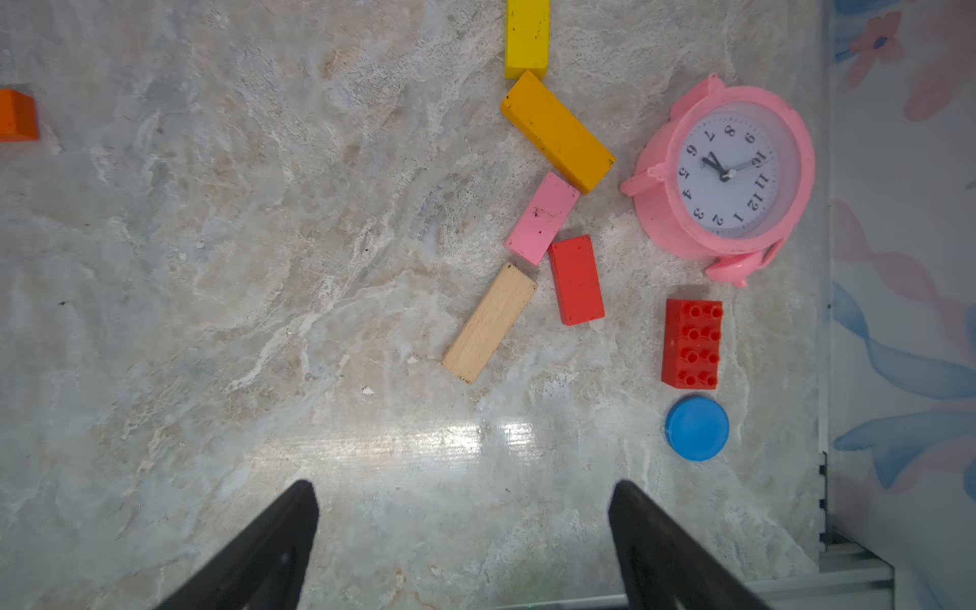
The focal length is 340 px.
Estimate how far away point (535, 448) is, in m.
0.28
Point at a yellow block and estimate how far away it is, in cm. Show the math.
Pixel: (527, 37)
Opposite edges: (505, 39), (549, 40)
Size in the image = sqrt((549 - 505)**2 + (40 - 39)**2) = 44 px
Actual size ~ 3.2 cm
Distance from the camera = focal length * actual size / size in the image = 340 * 3.2 / 44 = 24.7 cm
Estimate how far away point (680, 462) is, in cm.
28.7
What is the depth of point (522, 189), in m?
0.27
